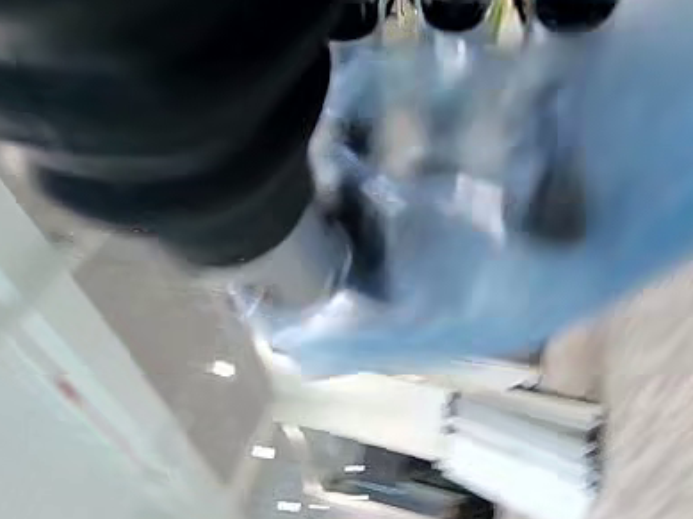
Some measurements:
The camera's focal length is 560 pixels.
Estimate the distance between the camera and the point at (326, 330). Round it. The camera is 12 cm from the point at (326, 330).
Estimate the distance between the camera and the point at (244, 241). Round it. The camera is 8 cm from the point at (244, 241).
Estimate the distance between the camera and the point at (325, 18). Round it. The camera is 5 cm from the point at (325, 18).
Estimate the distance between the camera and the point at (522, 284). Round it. The camera is 11 cm from the point at (522, 284).
